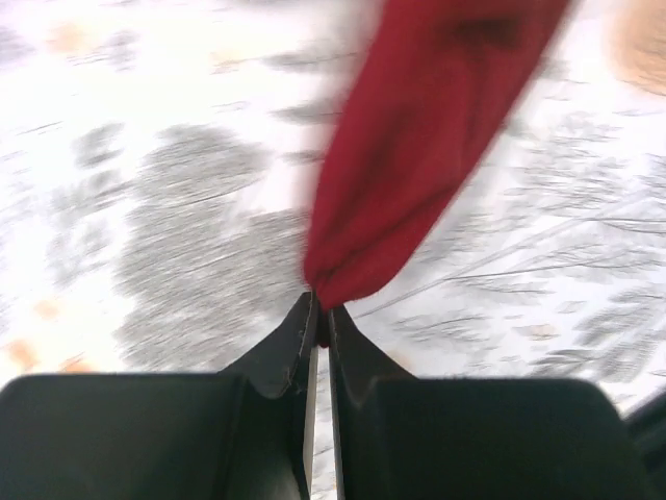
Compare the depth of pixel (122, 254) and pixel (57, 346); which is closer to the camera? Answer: pixel (122, 254)
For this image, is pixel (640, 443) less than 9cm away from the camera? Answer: nope
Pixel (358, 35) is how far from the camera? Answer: roughly 14.8cm
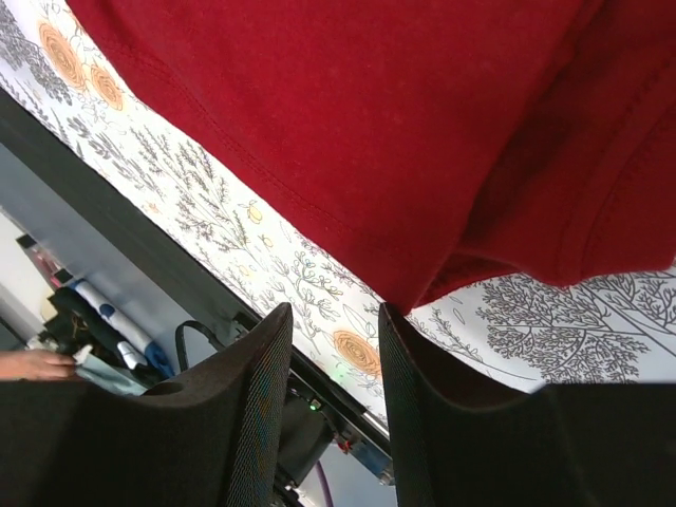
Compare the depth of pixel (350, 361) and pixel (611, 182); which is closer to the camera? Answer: pixel (611, 182)
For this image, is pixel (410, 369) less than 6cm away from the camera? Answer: nope
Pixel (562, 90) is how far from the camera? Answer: roughly 9.8cm
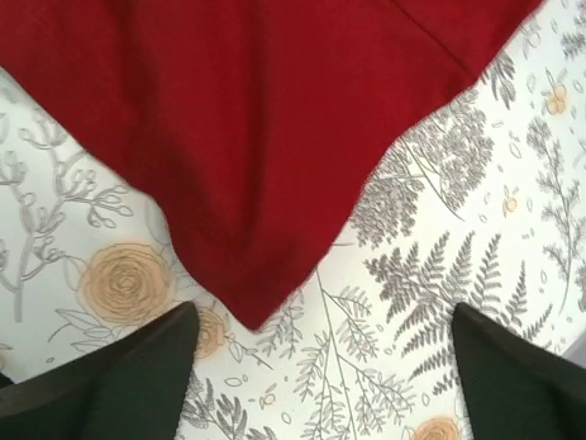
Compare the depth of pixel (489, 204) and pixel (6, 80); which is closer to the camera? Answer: pixel (6, 80)
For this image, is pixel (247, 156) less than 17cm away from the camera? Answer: nope
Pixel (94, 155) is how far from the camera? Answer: roughly 21.5cm
